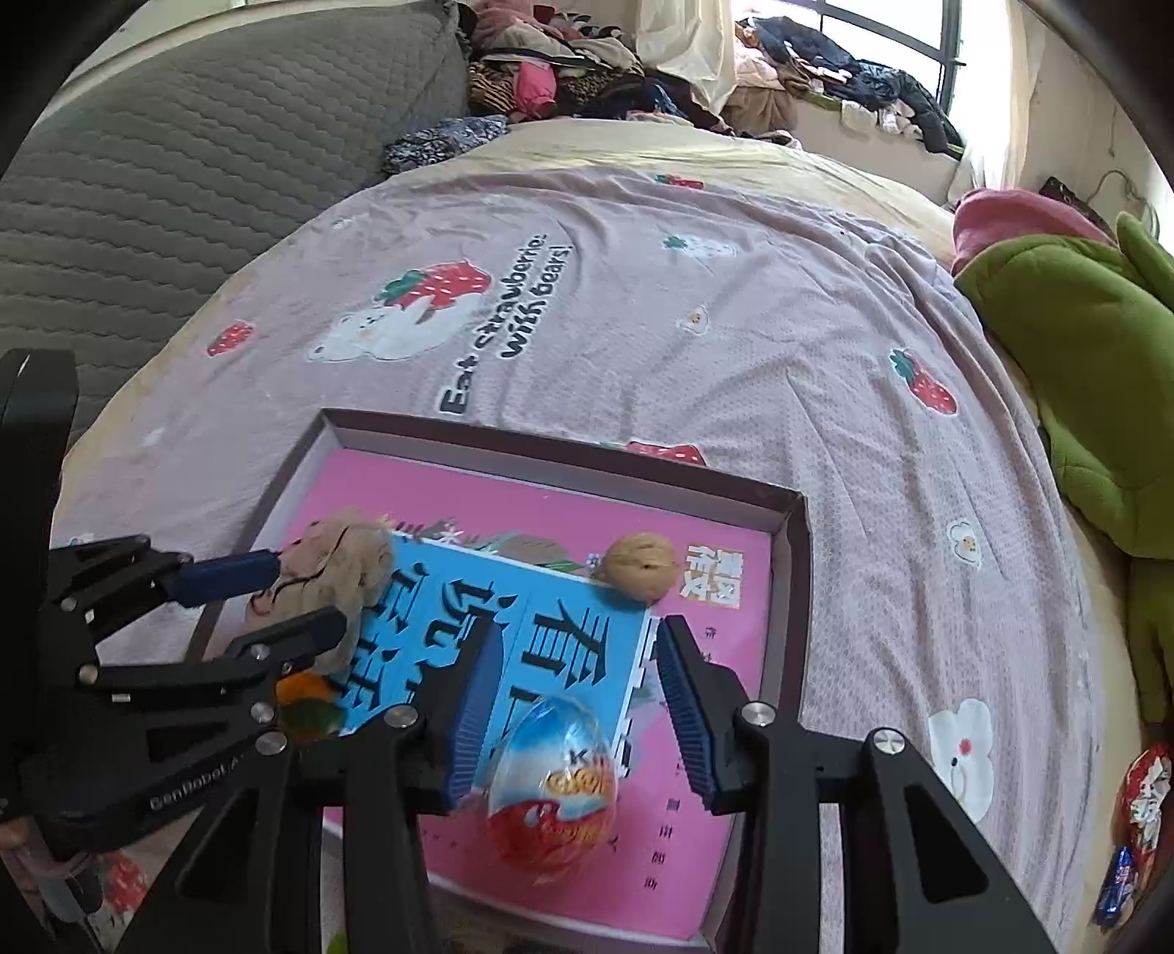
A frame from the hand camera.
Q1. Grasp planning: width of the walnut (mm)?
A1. 35

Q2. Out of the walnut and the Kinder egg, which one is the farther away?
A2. walnut

